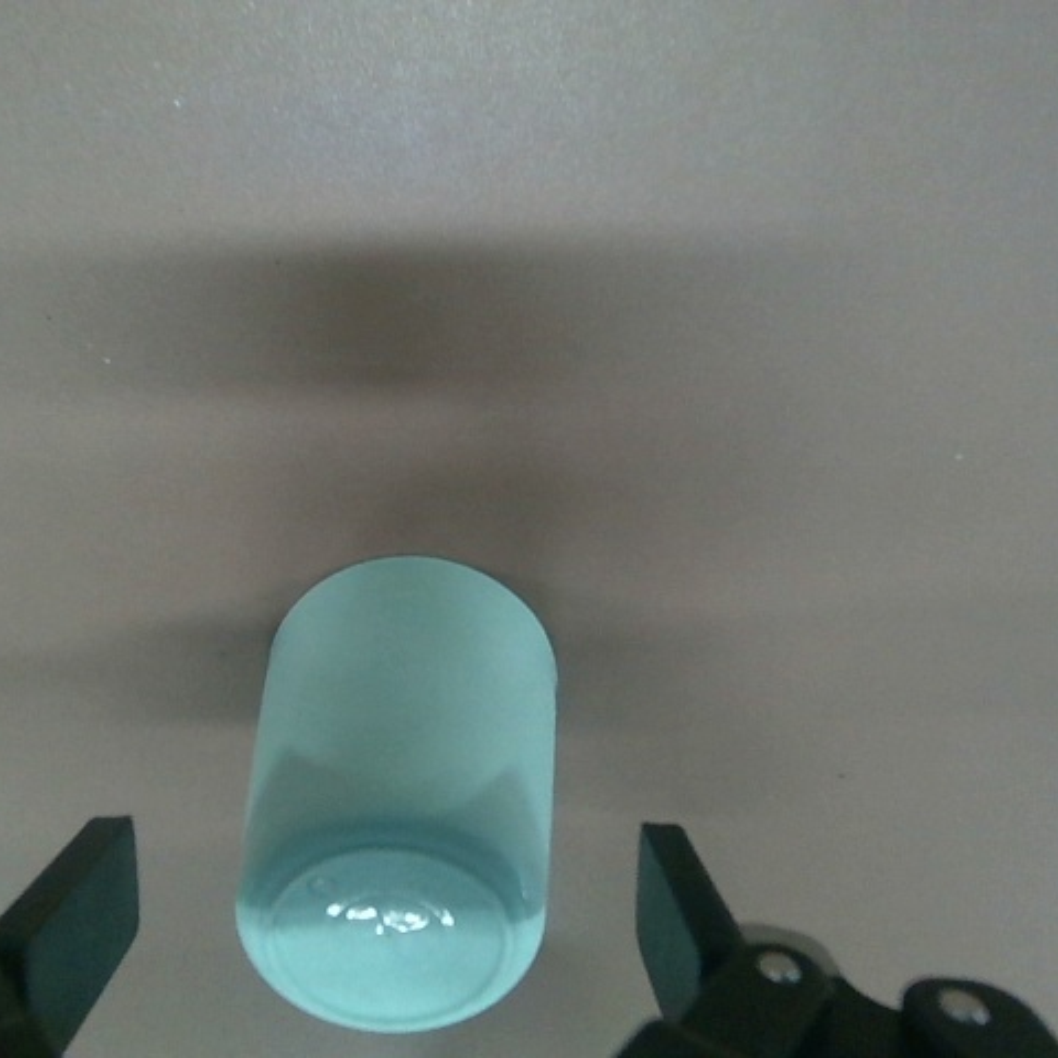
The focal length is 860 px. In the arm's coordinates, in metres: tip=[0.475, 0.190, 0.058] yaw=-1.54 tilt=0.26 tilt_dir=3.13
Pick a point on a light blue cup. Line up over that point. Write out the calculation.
Light blue cup: at (391, 898)
Spot straight below the gripper: (396, 842)
Gap right in the picture ≈ 0.000 m
Gap up in the picture ≈ 0.006 m (measured parallel to the ground, though from here the point appears below the landing spot)
Picture right, in the arm's axes = (cos(yaw), sin(yaw)) = (cos(-1.54), sin(-1.54)) = (0.031, -1.000)
Picture up, in the arm's axes = (-sin(yaw), cos(yaw)) = (1.000, 0.031)
Move = gap right × picture right + gap up × picture up = 0.000 × (0.031, -1.000) + 0.006 × (1.000, 0.031) = (0.006, 0.000) m
Target = tip + move = (0.475, 0.190) + (0.006, 0.000) = (0.481, 0.190) m
Distance to move = √(0.006² + 0.000²) = 0.006 m
Lined up before moving (within 0.02 m)? 0.006 < 0.02, so yes
